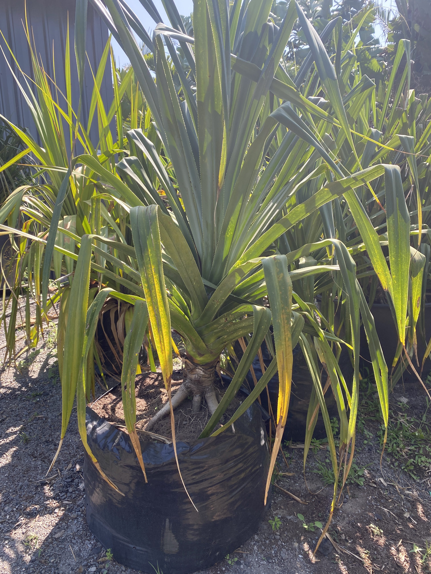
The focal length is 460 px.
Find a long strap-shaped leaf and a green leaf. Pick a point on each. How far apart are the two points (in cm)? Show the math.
Long strap-shaped leaf: at (155, 295), depth ≈ 92.8 cm
Green leaf: at (281, 340), depth ≈ 94.2 cm
Offset in the image plane ≈ 27.1 cm
Depth offset = 94.2 - 92.8 = 1.4 cm
Straight-line distance = √(offset in the image plane² + depth offset²) = √(27.1² + 1.4²) = 27.1 cm
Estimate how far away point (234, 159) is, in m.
1.281
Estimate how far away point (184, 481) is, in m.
1.330
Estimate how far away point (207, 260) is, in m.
1.358
